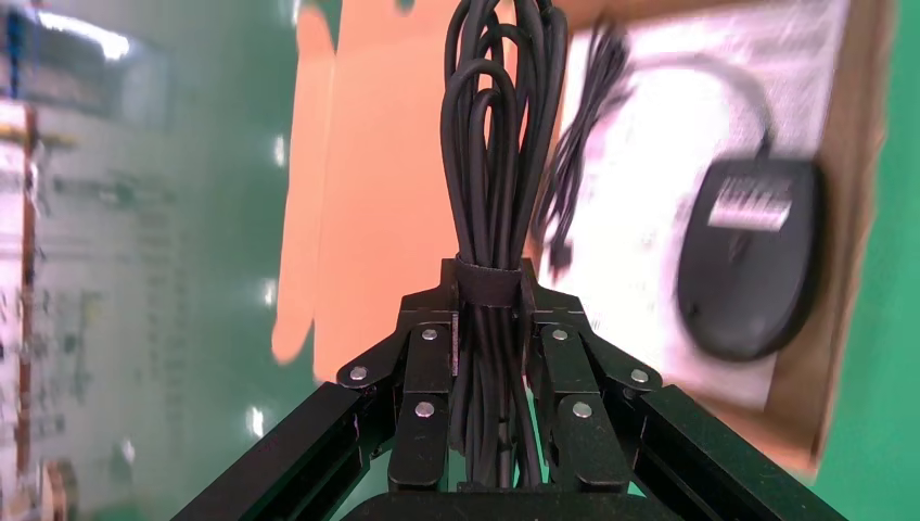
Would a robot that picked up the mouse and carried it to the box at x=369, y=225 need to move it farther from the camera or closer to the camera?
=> farther
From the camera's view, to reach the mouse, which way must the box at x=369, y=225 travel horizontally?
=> right
